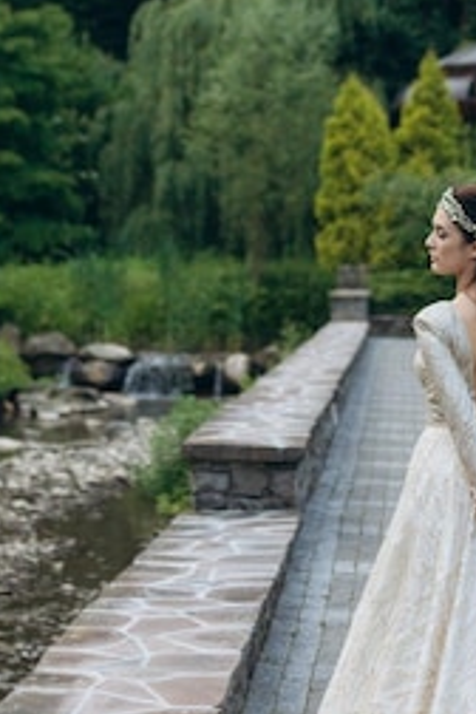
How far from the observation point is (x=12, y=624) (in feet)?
33.7

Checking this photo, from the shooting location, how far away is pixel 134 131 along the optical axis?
30.3 m

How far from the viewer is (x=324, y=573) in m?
8.71

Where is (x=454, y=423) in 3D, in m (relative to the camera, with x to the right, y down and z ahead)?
(0.57, 0.17, 4.34)

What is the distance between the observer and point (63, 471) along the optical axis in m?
16.0

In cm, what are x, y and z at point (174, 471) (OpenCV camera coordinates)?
(-52, 94, 1390)

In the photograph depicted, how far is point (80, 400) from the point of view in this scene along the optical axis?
851 inches

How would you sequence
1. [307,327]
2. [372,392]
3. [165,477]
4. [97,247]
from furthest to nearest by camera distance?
[97,247] > [307,327] > [372,392] > [165,477]

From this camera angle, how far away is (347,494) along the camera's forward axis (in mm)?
11108

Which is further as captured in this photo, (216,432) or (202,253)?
(202,253)

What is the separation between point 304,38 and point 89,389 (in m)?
9.35

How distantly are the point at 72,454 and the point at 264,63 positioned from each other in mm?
12810

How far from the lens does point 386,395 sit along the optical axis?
1744cm

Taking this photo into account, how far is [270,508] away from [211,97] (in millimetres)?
19542

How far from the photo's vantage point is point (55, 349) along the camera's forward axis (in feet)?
79.4

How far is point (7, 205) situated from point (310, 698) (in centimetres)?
2642

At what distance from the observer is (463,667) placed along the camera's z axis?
14.1 feet

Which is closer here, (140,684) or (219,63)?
(140,684)

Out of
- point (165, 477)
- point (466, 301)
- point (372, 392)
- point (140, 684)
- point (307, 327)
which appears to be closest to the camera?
point (466, 301)

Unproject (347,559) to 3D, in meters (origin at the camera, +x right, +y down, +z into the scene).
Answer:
(0.59, 1.09, 9.06)

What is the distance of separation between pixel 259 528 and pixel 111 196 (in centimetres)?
2265

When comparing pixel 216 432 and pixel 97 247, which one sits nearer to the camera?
pixel 216 432

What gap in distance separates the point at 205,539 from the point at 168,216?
21.5 meters
